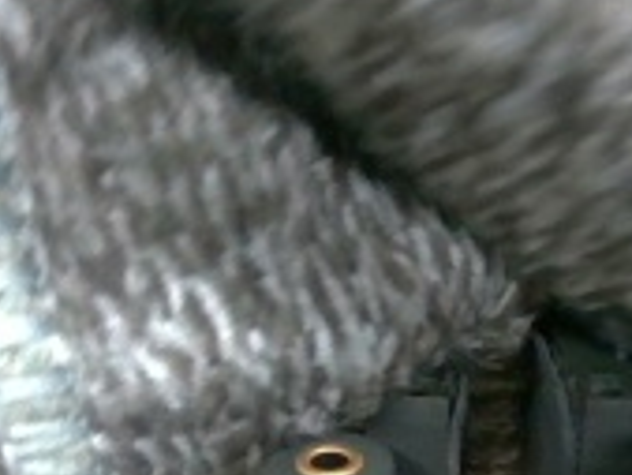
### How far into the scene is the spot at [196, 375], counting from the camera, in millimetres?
about 84 mm

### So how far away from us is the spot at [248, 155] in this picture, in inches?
about 3 in

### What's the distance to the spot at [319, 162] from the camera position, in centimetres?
about 8 cm

